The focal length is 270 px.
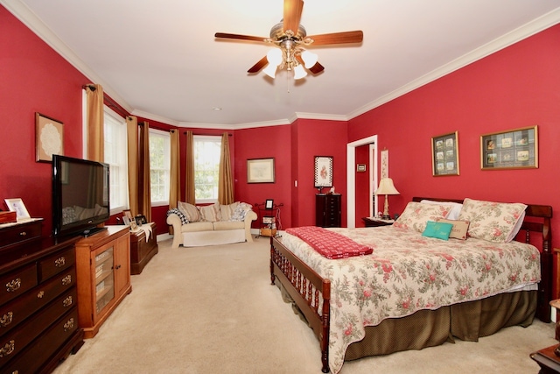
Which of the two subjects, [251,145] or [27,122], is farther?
[251,145]

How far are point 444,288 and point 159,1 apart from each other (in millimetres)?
3227

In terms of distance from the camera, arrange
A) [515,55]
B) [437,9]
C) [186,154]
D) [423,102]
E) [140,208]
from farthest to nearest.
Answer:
1. [186,154]
2. [140,208]
3. [423,102]
4. [515,55]
5. [437,9]

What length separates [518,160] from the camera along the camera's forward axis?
2691 mm

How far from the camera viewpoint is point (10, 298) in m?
1.43

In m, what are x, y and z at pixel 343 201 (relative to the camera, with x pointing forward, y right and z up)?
(5.80, 1.38, -0.32)

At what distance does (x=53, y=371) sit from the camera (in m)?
1.83

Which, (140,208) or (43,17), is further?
(140,208)

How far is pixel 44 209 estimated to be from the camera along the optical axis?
256 centimetres

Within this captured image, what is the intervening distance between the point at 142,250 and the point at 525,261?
456cm

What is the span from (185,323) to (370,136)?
4251 millimetres

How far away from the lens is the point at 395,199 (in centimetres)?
448

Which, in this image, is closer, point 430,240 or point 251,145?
point 430,240

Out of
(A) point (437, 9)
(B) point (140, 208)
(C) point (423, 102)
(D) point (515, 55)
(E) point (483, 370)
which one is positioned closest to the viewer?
(E) point (483, 370)

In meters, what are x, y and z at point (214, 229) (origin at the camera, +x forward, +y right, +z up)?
(5.46, -1.33, -0.88)

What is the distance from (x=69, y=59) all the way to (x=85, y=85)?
40 cm

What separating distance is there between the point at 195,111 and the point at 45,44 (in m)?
2.97

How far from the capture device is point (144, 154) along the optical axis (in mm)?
5289

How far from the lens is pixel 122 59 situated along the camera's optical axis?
3.18 m

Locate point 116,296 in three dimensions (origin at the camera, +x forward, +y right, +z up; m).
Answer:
(2.75, -1.68, -1.13)

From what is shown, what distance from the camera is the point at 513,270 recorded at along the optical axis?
2.29 metres

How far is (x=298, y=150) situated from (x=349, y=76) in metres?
2.17

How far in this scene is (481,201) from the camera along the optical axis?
2932 mm
